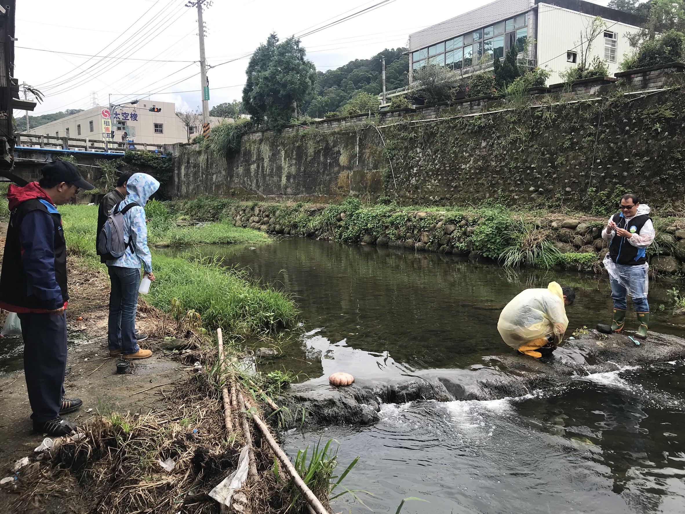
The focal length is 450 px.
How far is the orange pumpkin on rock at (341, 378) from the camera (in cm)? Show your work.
Endpoints: (328, 378), (354, 378)
Physical span ~ 24.3 cm
Span in pixels = 354 - 328 = 26 px
Depth = focal length * physical span / span in pixels = 450 * 24.3 / 26 = 420.6 cm
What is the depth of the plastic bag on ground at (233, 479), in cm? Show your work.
Endpoints: (248, 446), (211, 497)
Physical span ~ 31.3 cm
Span in pixels = sqrt((248 - 211)**2 + (497 - 446)**2) = 63 px
Depth = focal length * physical span / span in pixels = 450 * 31.3 / 63 = 223.6 cm
